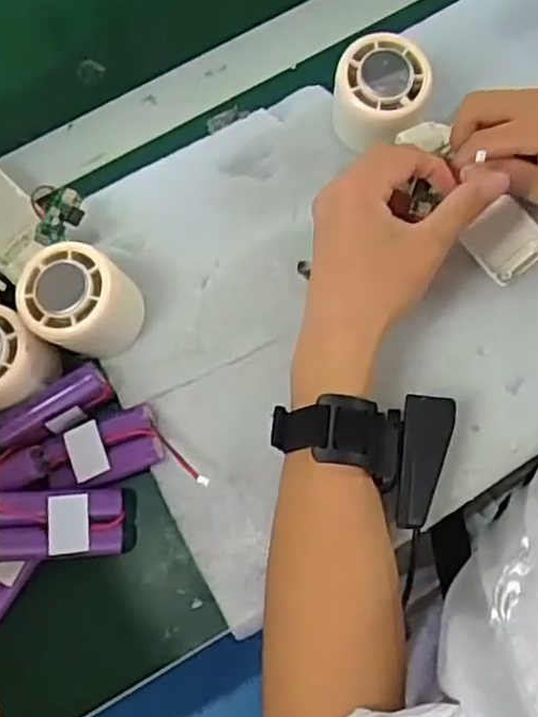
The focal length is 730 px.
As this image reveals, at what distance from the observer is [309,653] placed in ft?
1.131

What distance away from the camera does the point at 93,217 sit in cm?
46.5

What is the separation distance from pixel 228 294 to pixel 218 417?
0.077 m

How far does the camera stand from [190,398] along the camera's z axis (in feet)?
1.417

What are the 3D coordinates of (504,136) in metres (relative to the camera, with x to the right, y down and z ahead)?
(0.130, -0.123, 0.389)

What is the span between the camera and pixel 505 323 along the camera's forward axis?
424 mm

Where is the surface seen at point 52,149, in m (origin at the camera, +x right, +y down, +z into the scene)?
(-0.144, -0.140, 0.491)

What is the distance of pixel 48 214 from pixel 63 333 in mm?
81

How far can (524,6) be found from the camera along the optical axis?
476mm

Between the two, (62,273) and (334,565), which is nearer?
(334,565)

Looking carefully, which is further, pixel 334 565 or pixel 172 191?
pixel 172 191

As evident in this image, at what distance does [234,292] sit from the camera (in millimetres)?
449

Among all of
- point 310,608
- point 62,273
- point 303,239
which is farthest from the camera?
point 303,239

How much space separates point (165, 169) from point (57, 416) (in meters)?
0.171

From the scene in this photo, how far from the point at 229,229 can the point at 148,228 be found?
0.051 metres

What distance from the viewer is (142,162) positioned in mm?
478

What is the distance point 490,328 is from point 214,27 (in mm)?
351

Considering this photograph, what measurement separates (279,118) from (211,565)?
284mm

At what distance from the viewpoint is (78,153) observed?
491 mm

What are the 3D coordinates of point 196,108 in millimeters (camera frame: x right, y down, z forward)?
(-50, -172, 497)

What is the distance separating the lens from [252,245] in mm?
456

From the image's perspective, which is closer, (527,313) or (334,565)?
(334,565)

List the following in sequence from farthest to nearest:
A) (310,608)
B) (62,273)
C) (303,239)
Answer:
(303,239)
(62,273)
(310,608)
